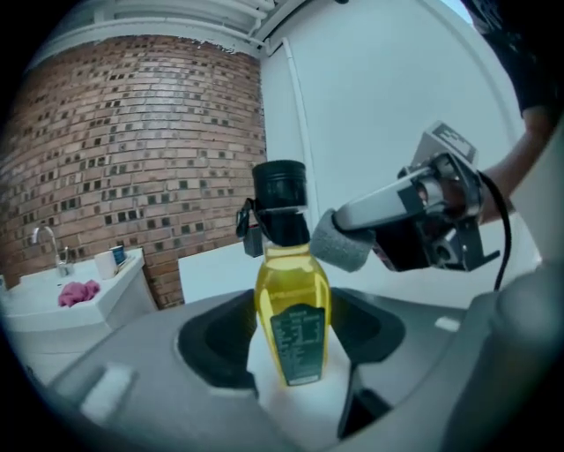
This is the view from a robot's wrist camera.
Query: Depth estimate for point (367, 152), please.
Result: 18.2 inches
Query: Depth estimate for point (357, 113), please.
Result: 17.4 inches
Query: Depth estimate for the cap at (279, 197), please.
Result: 2.8 inches
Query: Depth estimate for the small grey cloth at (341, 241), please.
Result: 4.5 inches
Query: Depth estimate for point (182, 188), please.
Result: 22.9 inches
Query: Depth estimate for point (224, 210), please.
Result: 29.4 inches
